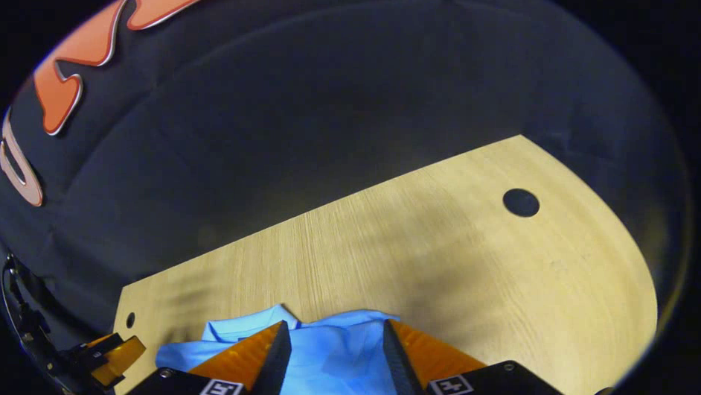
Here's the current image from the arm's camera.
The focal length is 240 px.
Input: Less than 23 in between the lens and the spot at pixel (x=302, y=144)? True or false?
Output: True.
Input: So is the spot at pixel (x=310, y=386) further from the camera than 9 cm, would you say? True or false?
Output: True.
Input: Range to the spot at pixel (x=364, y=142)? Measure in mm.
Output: 284 mm.
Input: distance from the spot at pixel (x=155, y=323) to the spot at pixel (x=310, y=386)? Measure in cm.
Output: 36.1 cm.
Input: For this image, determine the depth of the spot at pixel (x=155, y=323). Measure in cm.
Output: 27.4 cm.
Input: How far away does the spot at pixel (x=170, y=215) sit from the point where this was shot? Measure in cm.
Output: 27.9 cm.
